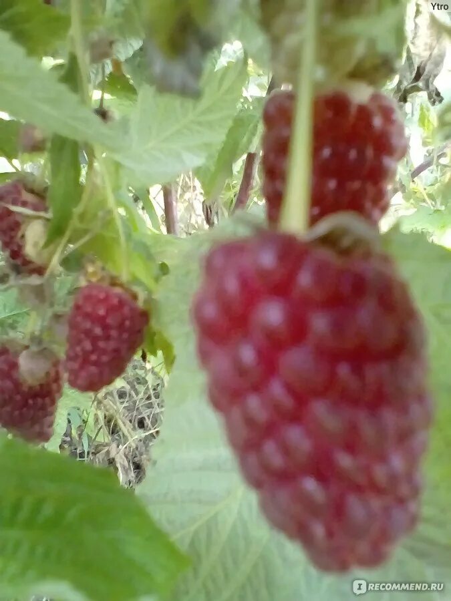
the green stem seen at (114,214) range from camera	28.0 cm
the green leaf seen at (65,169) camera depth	25.6 cm
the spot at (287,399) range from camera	16.4 cm
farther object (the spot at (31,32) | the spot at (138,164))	the spot at (138,164)
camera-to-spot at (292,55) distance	18.1 cm
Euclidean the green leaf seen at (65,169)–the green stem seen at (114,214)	2.7 cm
